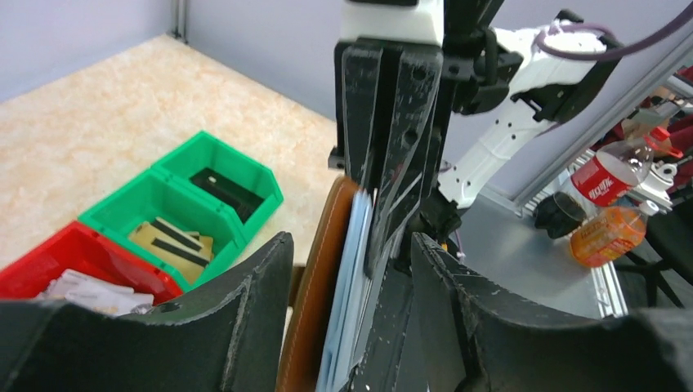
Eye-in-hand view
Operator: How far is the spot at (223, 368) from where the picture was taken? Use millimeters. Roughly is fine.
Robot: 69 millimetres.
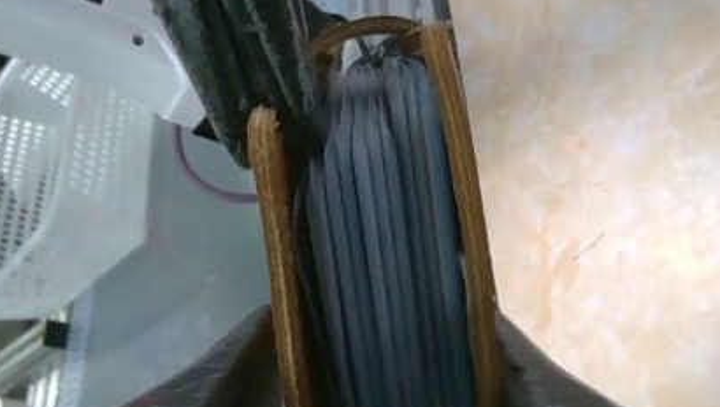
Operator: How far is the spot at (139, 386) from where the picture was taken? Use millimeters. Roughly is fine.
Robot: 650 millimetres.
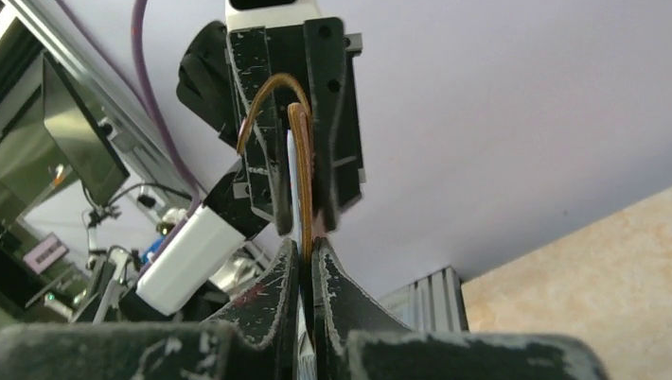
Operator: How far is the spot at (66, 193) from where the picture was taken? Use millimeters. Roughly is fine.
Robot: 3389 millimetres.
